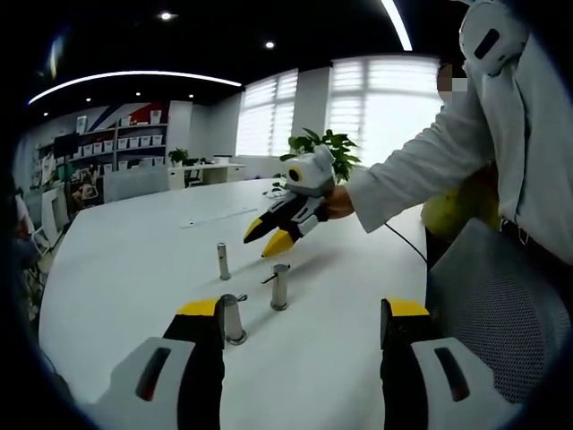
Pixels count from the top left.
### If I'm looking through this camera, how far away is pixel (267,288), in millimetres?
278 mm

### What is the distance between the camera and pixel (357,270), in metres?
0.349 m

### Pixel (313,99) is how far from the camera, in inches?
101.1 in

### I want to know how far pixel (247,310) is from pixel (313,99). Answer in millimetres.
3083 mm

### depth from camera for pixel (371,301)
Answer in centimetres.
26.1 cm

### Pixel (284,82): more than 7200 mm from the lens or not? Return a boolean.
false

